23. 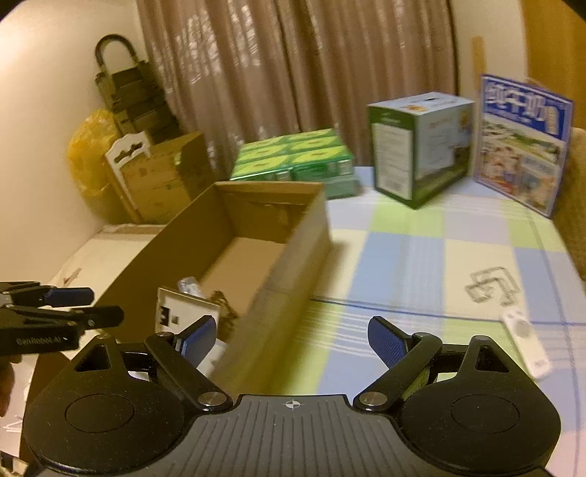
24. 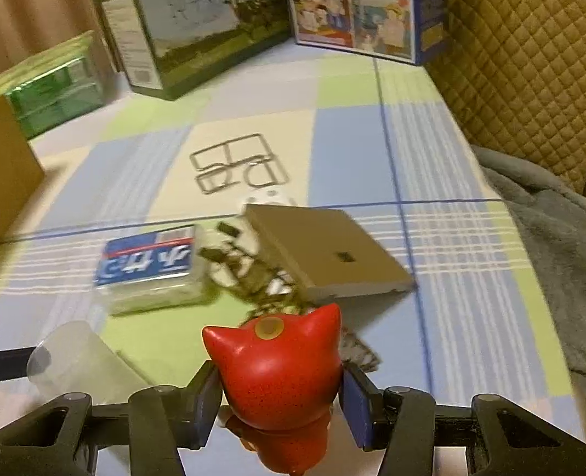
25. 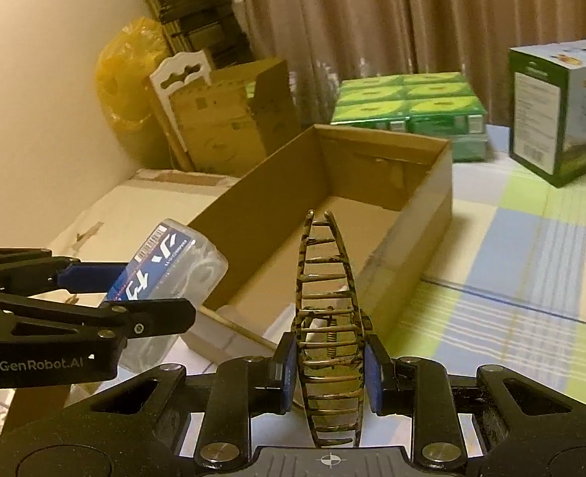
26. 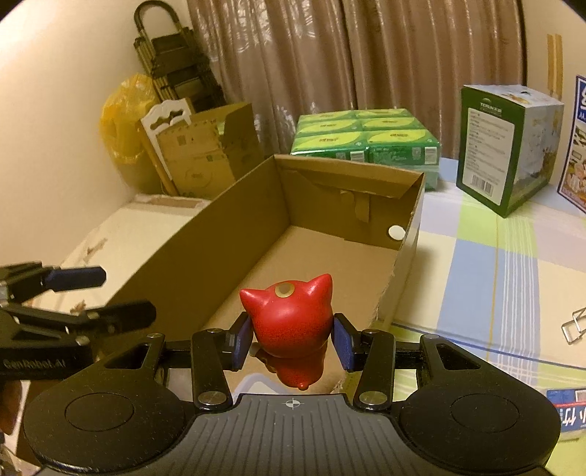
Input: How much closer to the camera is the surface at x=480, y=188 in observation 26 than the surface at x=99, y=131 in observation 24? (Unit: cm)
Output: 12.9 centimeters
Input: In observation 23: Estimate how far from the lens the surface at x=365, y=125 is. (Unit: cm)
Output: 138.5 centimeters
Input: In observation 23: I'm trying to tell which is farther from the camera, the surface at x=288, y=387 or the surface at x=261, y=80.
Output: the surface at x=261, y=80
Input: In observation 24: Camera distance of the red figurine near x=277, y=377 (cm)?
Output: 11.7 centimeters
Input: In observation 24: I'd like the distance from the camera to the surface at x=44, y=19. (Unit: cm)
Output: 129.4 centimeters
